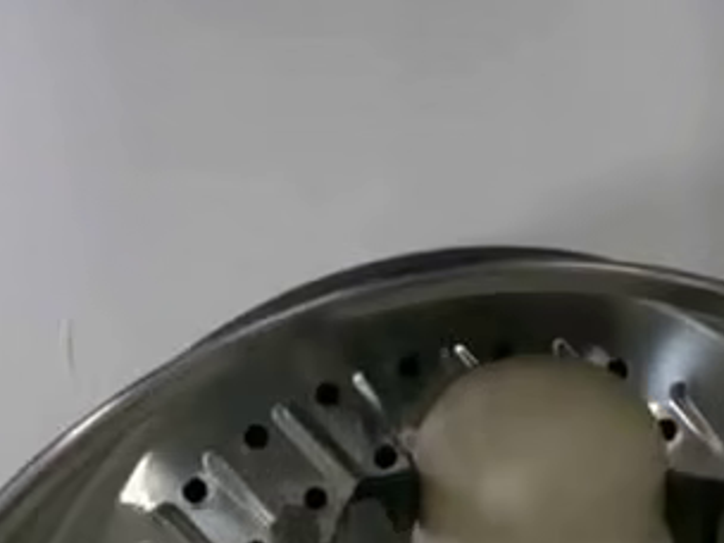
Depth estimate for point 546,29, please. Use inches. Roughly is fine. From the lens, point 546,29 is about 15 in away.
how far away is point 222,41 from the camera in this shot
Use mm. The depth of point 222,41 is 372 mm.
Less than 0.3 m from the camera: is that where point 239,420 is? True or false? True.
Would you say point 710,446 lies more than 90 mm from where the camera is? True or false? True.
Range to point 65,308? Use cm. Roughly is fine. From the viewpoint of this photo, point 65,308 is 37 cm away.
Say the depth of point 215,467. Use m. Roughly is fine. Looking through the camera, point 215,467 is about 0.23 m away.
